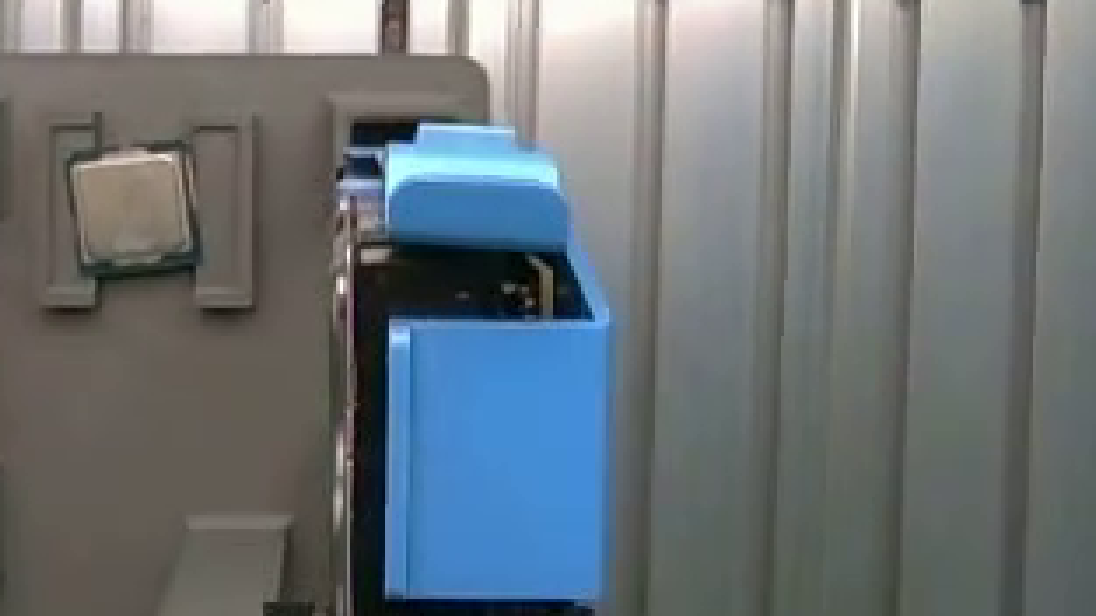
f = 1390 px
Width-wise, the processor chip near (134, 215) comes in at 3.5 cm.
The distance from the camera to the processor chip near (134, 215) comes out to 40.9 cm.
